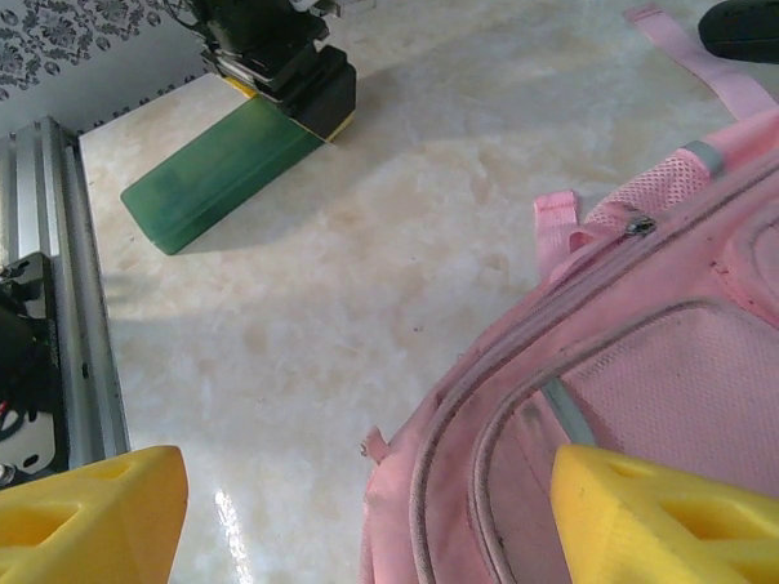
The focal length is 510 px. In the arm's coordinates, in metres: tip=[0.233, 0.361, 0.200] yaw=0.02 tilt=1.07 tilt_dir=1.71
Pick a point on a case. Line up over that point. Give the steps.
Case: at (226, 159)
Where the gripper would land: (456, 568)
Error right in the picture ≈ -0.149 m
Error up in the picture ≈ 0.289 m
Picture right, in the arm's axes = (cos(yaw), sin(yaw)) = (cos(0.02), sin(0.02)) = (1.000, 0.020)
Picture up, in the arm's axes = (-sin(yaw), cos(yaw)) = (-0.020, 1.000)
Move = error right × picture right + error up × picture up = -0.149 × (1.000, 0.020) + 0.289 × (-0.020, 1.000) = (-0.155, 0.286) m
Target = tip + move = (0.233, 0.361) + (-0.155, 0.286) = (0.078, 0.647) m
Distance to move = √((-0.155)² + 0.286²) = 0.325 m
Lined up to begin with (within 0.02 m)? 0.325 ≥ 0.02, so no
